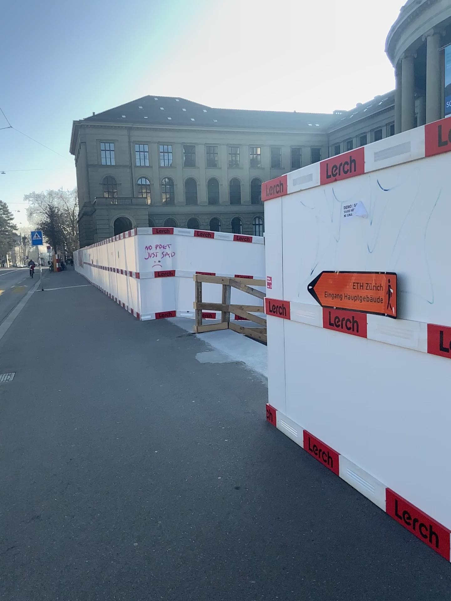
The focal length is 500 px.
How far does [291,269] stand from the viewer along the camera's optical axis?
3855 mm

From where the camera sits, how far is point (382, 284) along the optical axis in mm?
2795

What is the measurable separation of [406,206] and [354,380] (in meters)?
1.13

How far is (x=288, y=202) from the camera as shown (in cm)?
381

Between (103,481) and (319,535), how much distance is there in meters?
1.53

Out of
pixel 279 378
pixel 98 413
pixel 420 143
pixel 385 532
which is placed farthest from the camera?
pixel 98 413

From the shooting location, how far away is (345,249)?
10.4ft

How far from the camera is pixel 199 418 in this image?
461 cm

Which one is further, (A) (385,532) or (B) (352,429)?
(B) (352,429)

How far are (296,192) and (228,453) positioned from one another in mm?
2029

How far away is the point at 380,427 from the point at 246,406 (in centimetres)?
220

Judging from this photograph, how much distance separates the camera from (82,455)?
151 inches

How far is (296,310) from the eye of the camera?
3.81m

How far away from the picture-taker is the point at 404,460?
8.87 feet

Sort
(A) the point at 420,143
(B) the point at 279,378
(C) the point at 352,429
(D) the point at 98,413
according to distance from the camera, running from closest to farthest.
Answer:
(A) the point at 420,143
(C) the point at 352,429
(B) the point at 279,378
(D) the point at 98,413

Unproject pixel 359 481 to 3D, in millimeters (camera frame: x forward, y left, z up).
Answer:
(3115, -843, -1171)

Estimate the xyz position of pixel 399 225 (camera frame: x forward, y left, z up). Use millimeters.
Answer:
(2639, -925, 363)

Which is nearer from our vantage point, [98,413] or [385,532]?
[385,532]

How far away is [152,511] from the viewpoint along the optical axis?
9.83 feet

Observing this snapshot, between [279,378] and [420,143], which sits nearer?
[420,143]

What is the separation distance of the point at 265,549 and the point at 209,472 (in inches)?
38.3

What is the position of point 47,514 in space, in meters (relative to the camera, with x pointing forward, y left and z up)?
(3.04, 1.08, -1.34)

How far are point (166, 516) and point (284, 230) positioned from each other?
7.30 ft
